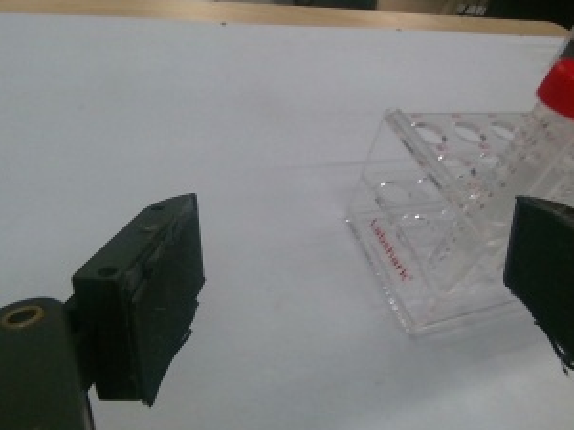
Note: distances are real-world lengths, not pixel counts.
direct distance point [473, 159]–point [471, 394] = 104 mm
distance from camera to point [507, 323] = 207 mm
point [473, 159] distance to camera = 180 mm
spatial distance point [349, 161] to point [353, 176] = 15 mm
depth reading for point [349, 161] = 277 mm
